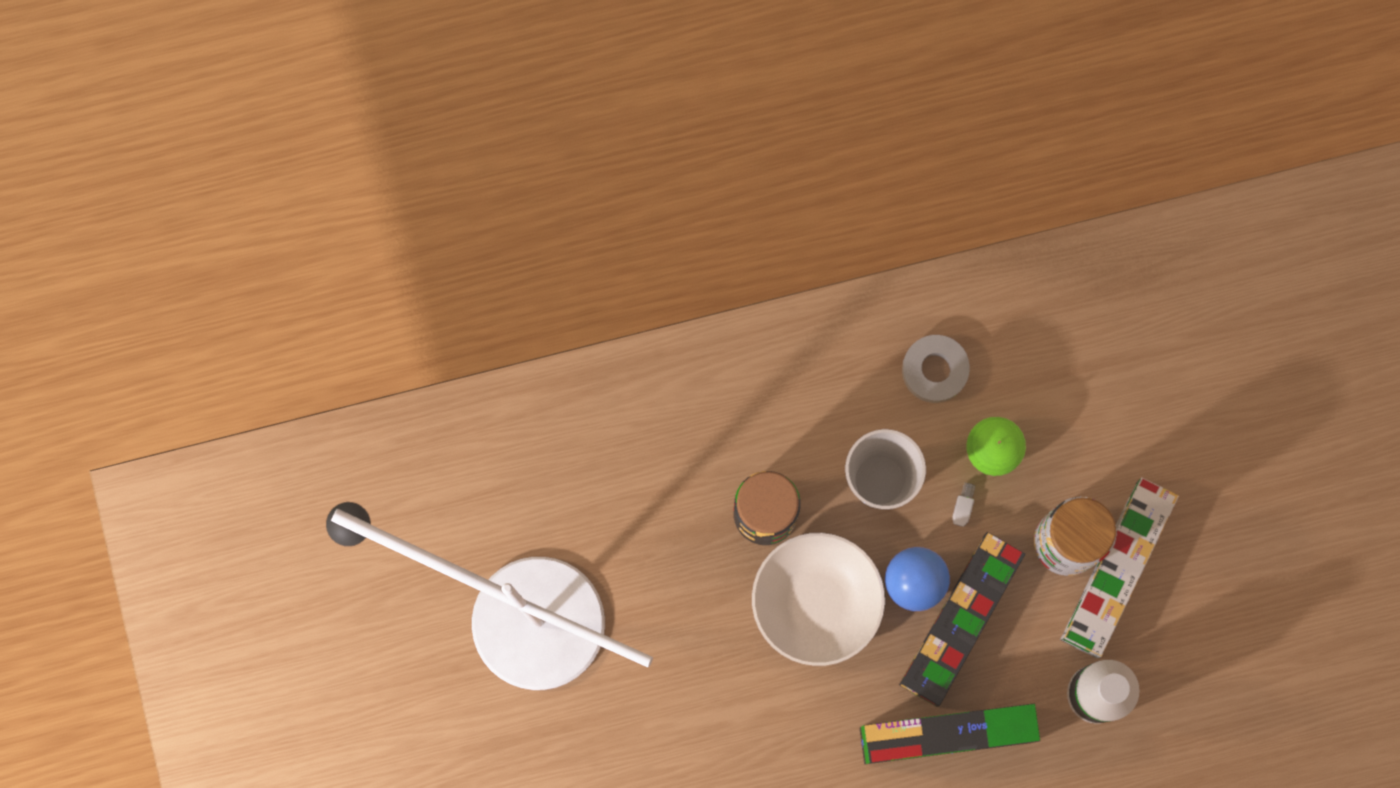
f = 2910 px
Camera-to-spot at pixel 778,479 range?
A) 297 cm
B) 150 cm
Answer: A
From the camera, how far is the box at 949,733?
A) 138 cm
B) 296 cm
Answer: B
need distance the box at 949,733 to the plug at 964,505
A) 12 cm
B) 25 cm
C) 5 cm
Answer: B
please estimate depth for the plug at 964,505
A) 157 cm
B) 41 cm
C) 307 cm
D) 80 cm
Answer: C
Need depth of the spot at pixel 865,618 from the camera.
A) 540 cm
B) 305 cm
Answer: B
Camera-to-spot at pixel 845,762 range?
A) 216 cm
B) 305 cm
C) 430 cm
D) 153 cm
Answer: B
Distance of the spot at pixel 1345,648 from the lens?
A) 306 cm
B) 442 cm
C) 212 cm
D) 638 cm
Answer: A
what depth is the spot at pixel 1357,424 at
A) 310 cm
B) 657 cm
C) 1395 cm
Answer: A
